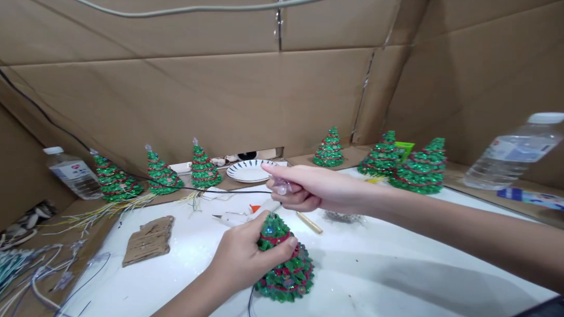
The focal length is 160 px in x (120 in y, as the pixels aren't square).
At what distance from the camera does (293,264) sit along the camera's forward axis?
190 millimetres

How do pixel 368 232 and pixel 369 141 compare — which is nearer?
pixel 368 232

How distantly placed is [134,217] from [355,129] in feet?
2.801

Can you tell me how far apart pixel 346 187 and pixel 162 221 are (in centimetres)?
40.7

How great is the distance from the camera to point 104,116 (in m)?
0.385

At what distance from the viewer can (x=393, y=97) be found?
28.35 inches

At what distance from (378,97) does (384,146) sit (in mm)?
332

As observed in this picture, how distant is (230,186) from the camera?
48.1cm

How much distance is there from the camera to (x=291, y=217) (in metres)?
0.360

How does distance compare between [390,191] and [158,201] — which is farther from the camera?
[158,201]

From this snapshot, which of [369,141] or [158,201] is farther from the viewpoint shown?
[369,141]

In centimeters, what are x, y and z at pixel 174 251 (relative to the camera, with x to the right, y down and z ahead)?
(-19.9, 23.1, 26.0)

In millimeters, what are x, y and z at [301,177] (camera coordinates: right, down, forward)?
(17, 25, 166)

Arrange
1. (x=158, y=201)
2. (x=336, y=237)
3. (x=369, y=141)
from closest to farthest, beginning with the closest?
(x=336, y=237), (x=158, y=201), (x=369, y=141)

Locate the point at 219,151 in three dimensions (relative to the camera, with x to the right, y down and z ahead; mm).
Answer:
(-231, -34, 578)

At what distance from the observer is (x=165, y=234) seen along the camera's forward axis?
29.1 cm

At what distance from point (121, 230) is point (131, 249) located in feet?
0.294

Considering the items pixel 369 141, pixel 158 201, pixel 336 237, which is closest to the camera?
pixel 336 237

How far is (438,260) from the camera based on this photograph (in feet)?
0.908

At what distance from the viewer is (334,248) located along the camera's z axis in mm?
293

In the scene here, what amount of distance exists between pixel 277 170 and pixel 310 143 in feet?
1.775

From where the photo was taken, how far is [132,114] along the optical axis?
0.412 m

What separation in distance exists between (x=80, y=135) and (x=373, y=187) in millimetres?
706
